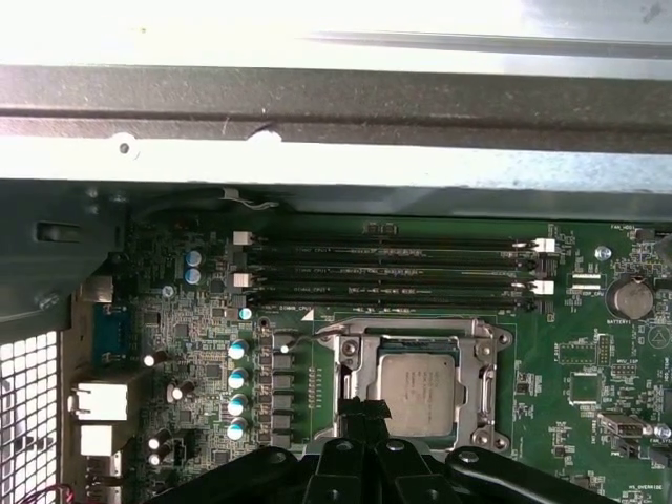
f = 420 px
Tell me the distance from the camera to the spot at column 306, row 416. Tell me briefly.

217 mm or so.

How far is the spot at column 525, row 287 from where the picture was taken? Tell me briefly.

About 209 mm from the camera.

How far does the camera sit from the spot at column 151, row 339? Tell me briefly.

Looks like 215 mm.

Is the spot at column 254, row 51 more than 100 mm from where the picture was taken? Return a boolean.

true

i need the depth for the spot at column 529, row 403
Tell me briefly.

It's 218 mm away.

I want to know how far the spot at column 167, row 228 is from the camera. Tell me briefly.

Roughly 215 mm.

